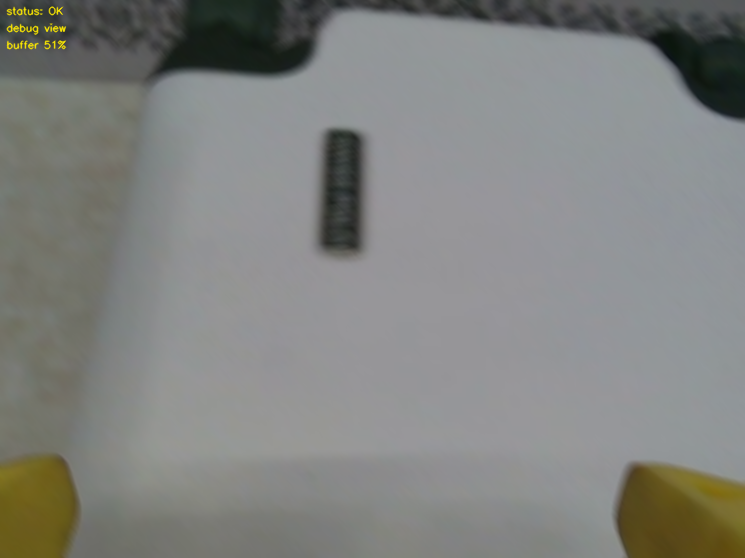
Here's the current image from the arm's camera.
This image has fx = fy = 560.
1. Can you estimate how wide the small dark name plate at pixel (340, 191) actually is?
About 0.5 inches.
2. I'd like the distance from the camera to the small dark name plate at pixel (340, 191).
About 8.0 inches.
